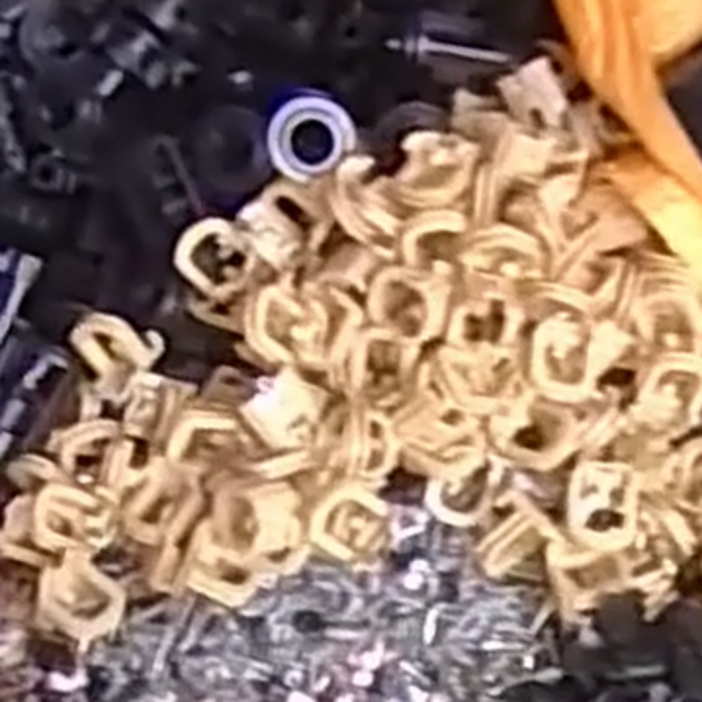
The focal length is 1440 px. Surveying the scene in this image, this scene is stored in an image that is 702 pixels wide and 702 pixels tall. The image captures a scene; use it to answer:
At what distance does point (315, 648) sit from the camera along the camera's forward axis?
43.0 cm

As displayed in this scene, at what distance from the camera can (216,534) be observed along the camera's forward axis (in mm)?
443

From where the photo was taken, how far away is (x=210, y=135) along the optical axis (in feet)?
1.567

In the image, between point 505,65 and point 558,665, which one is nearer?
point 558,665

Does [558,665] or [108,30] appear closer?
[558,665]

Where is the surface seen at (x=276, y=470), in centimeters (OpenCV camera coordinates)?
(-2.2, 3.6, 43.7)

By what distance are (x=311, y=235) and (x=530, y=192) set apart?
0.239ft

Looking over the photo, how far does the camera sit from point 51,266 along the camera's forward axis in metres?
0.499

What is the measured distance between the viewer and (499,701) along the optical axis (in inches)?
16.57

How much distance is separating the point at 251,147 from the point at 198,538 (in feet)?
0.417

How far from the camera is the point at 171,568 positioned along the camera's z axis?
443mm

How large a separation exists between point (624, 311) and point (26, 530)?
19.8 centimetres

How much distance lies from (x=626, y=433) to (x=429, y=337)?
70mm

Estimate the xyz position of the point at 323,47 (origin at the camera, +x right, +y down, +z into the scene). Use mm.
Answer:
(-9, -108, 528)

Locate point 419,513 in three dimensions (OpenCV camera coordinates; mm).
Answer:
(21, 50, 444)

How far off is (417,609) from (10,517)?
0.422 ft

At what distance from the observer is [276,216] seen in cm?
48.7

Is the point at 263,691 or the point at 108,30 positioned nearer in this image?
the point at 263,691

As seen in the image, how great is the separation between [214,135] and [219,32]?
0.262 feet

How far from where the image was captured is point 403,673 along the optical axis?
1.399 feet

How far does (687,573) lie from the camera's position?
17.04 inches
